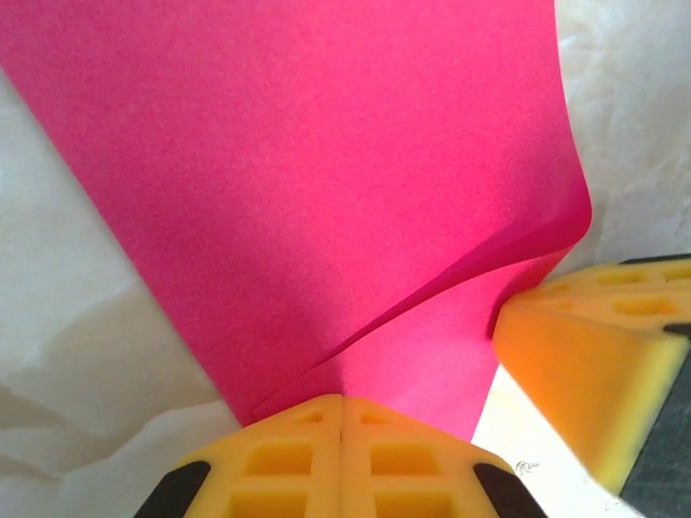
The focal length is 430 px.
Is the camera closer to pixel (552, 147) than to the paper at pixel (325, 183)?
No.

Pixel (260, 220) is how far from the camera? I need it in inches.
2.9 in.

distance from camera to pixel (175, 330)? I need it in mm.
72 mm.

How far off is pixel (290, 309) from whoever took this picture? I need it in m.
0.080 m.

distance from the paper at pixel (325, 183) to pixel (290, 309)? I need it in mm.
24 mm.

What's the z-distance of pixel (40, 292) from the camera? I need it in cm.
6.2 cm.

